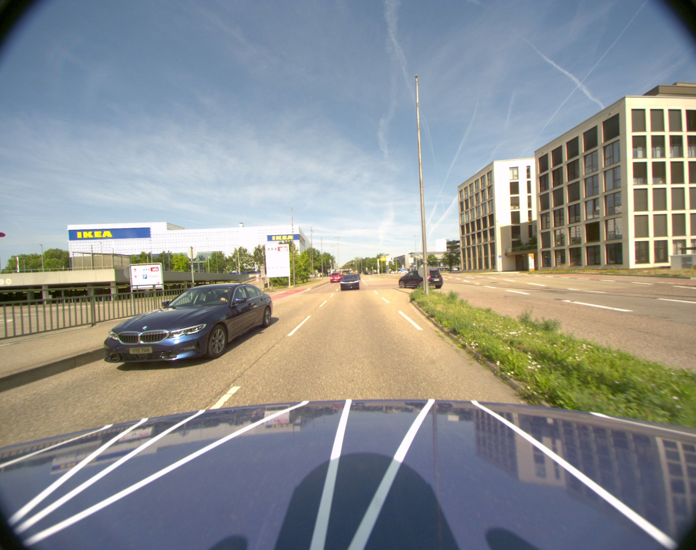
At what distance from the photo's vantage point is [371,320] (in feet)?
27.7

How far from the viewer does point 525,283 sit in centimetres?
2193

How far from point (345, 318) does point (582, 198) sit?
161 ft

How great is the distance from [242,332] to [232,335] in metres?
0.50

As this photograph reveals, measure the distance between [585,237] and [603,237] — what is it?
105 inches

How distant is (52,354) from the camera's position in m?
5.18

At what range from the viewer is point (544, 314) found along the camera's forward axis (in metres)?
8.01

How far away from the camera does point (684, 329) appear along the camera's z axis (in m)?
5.92

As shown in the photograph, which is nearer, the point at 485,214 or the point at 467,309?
the point at 467,309

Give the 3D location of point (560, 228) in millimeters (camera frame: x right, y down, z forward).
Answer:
(36897, -8501, 42658)

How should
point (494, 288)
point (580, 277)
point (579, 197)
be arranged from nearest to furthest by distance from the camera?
point (494, 288)
point (580, 277)
point (579, 197)

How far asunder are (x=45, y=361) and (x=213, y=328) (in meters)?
3.34

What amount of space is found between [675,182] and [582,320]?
48149mm

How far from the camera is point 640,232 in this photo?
33.1 metres

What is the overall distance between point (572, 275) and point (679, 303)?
1960 cm

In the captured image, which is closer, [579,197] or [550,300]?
[550,300]

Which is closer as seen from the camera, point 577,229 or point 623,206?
point 623,206

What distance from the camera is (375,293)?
62.4ft

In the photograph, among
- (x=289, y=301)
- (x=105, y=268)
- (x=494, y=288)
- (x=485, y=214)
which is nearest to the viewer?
(x=289, y=301)

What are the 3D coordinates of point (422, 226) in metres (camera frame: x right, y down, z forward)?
(3.75, -2.64, 12.60)

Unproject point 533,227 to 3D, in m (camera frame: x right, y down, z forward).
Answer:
(43.73, -11.83, 58.13)

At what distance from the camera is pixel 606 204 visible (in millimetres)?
35542

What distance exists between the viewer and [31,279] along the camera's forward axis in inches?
1002
